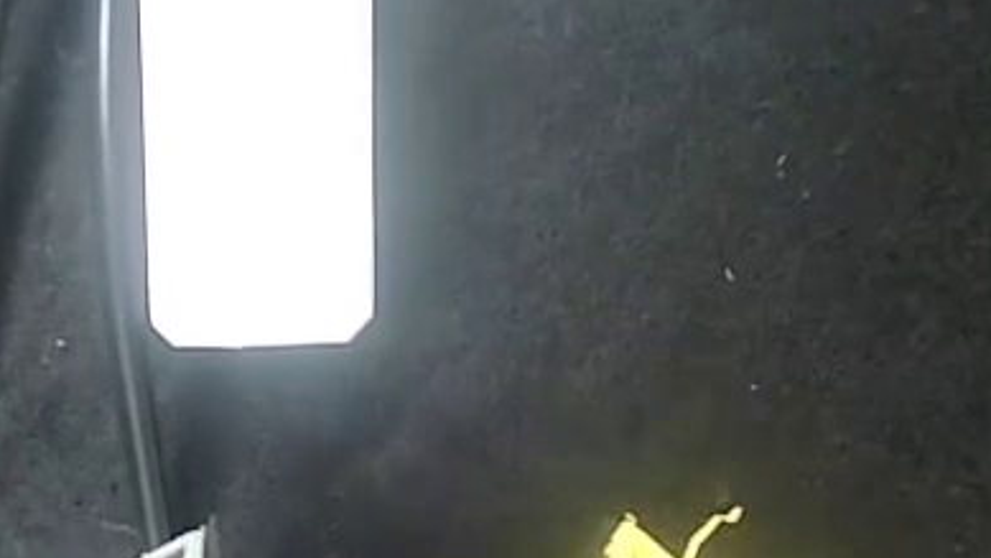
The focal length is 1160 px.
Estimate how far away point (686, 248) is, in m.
0.136
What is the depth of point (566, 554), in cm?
14.0
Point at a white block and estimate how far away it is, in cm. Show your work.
Pixel: (256, 77)
Edges: (141, 80), (370, 74)
Size in the image = sqrt((370 - 141)**2 + (80 - 74)**2) = 229 px
True size ~ 2.1 cm
Depth = focal length * true size / size in the image = 1160 * 2.1 / 229 = 10.6 cm
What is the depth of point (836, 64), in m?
0.134
